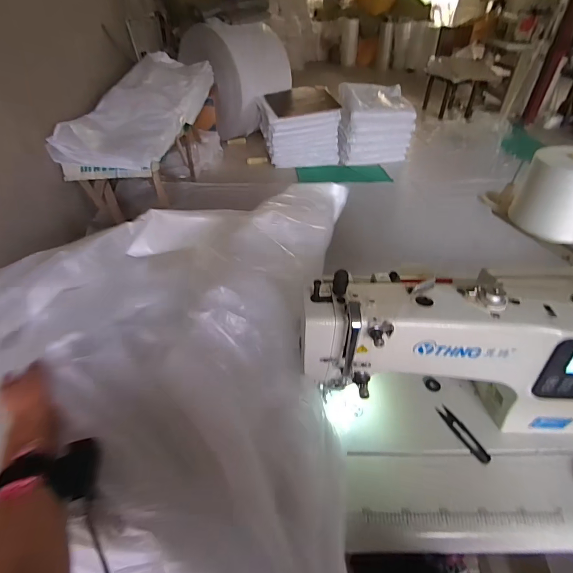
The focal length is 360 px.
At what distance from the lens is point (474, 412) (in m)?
0.589

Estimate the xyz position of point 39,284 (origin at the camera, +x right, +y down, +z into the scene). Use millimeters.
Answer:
(-423, -3, 617)

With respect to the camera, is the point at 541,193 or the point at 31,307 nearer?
the point at 31,307

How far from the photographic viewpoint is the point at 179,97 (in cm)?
228.2

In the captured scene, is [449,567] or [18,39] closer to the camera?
[449,567]

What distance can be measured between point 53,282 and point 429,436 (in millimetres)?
680

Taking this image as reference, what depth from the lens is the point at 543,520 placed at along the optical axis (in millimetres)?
477

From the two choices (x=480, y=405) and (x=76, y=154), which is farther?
(x=76, y=154)

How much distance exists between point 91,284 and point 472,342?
0.655m

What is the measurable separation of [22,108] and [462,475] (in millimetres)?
2334

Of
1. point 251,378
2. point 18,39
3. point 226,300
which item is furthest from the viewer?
point 18,39

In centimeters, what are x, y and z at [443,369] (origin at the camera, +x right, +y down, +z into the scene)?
(20.2, 10.7, 46.5)

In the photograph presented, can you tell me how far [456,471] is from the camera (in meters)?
0.519

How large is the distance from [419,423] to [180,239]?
22.68 inches

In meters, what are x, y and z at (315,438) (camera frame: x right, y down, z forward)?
(0.035, 0.188, 0.445)

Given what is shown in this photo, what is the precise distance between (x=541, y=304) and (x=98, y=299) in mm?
737

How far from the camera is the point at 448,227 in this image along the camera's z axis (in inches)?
100.07

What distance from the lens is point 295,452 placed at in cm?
44.3

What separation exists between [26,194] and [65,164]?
0.256 meters

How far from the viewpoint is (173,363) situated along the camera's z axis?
20.75 inches

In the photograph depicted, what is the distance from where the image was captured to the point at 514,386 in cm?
48.3

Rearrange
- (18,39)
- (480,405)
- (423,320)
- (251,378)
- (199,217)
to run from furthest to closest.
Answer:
(18,39) → (199,217) → (480,405) → (251,378) → (423,320)

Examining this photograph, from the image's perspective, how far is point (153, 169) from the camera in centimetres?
199.3
